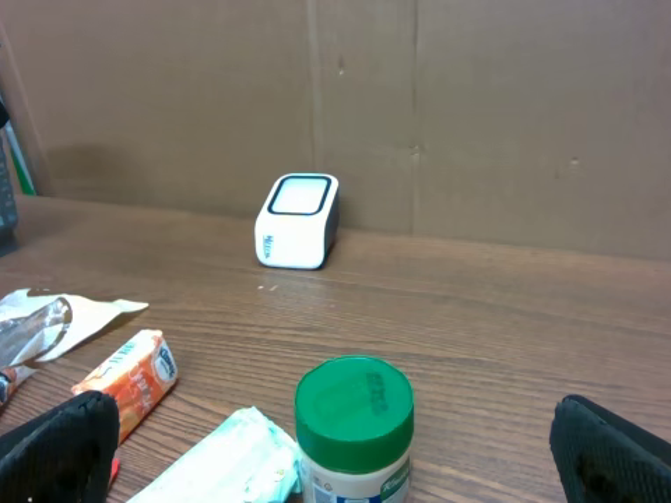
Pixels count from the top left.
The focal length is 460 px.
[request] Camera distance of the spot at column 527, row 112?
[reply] About 52.4 centimetres.
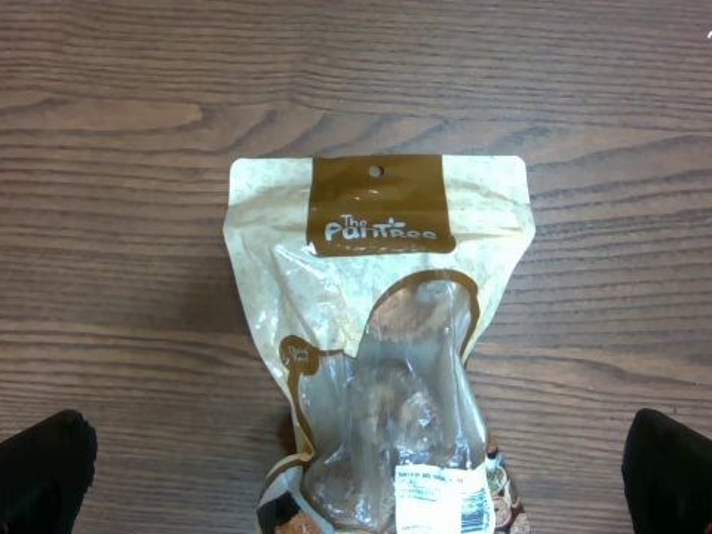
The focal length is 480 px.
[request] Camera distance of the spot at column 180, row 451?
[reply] About 25.8 centimetres.
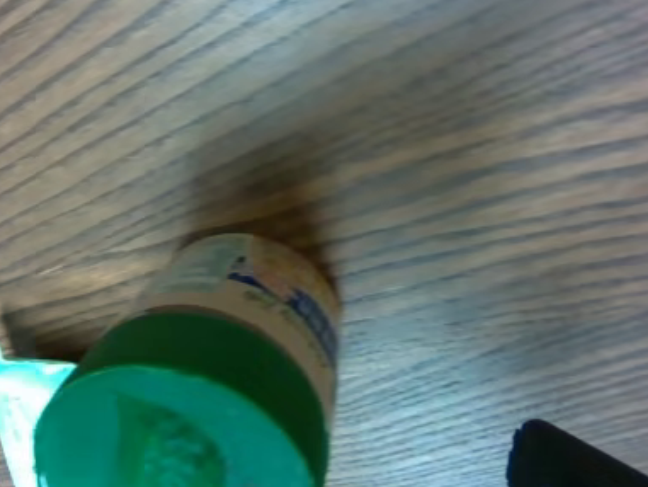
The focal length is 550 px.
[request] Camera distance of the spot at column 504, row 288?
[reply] About 18.3 centimetres.
